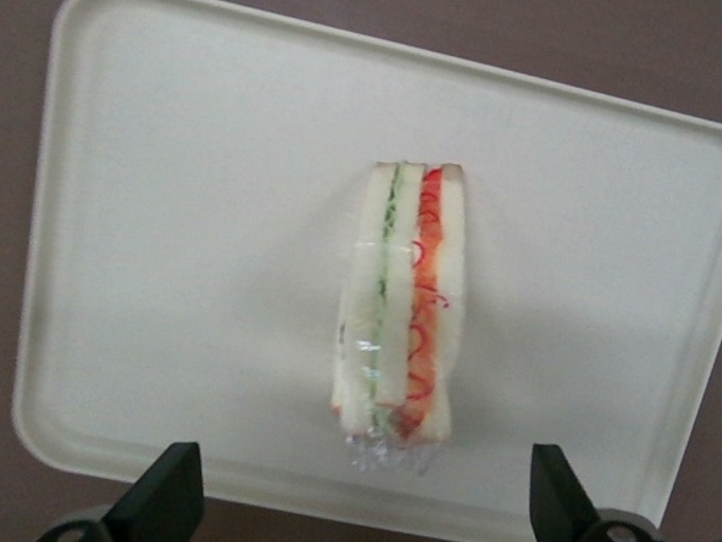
Nearest to the fingers out of the tray at (x=179, y=209) and the sandwich at (x=401, y=302)? Reply in plain English.
Answer: the sandwich
